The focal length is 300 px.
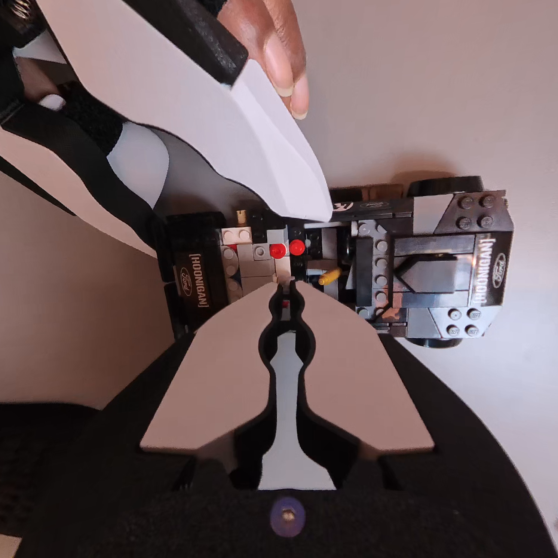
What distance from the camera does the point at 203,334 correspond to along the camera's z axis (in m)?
0.096

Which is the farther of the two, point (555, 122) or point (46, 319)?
point (46, 319)

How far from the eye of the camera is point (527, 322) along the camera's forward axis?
0.155 m

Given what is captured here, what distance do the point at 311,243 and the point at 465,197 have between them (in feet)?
0.223

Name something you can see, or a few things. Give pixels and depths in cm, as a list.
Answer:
- small yellow peg (330, 276): 14.5 cm
- pale table (473, 62): 13.7 cm

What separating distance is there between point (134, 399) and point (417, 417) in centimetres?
6.8

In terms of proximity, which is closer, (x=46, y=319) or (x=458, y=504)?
(x=458, y=504)

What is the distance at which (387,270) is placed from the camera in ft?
0.446

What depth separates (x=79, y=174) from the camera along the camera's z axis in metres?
0.119

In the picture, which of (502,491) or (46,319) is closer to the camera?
(502,491)

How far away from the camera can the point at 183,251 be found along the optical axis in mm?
152

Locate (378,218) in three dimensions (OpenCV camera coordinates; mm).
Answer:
(43, -25, 131)

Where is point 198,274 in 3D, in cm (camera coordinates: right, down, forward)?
(-4.1, -0.1, 15.4)

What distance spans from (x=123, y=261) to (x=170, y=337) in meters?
0.055

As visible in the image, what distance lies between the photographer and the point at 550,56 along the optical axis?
0.131 metres

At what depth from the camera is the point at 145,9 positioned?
68 millimetres

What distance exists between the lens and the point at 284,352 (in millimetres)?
185

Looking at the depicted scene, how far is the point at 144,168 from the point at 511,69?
17.0 cm
